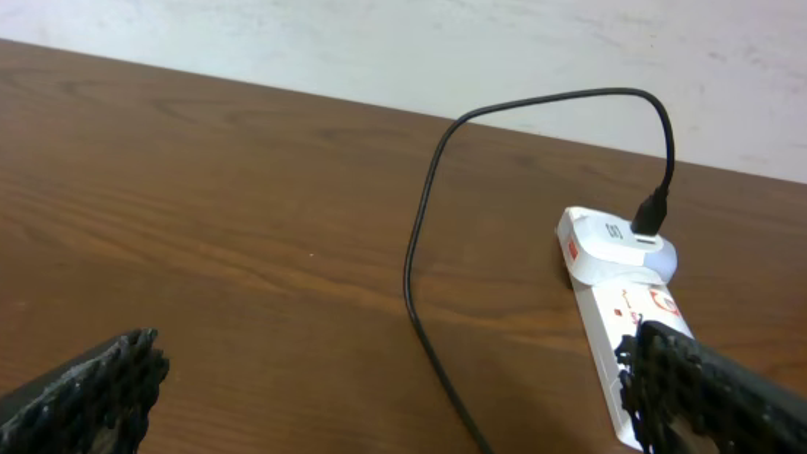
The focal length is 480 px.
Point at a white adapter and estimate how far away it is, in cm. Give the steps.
Position in the image: (622, 262)
Opposite edges: (587, 334), (677, 308)
Size in the image = sqrt((677 - 587)^2 + (334 - 308)^2) = 94 px
Real size: about 6.1 cm
Depth = focal length * real size / size in the image = 480 * 6.1 / 94 = 31.1 cm
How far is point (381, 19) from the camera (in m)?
0.563
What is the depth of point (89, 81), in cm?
57.3
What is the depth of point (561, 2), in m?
0.530
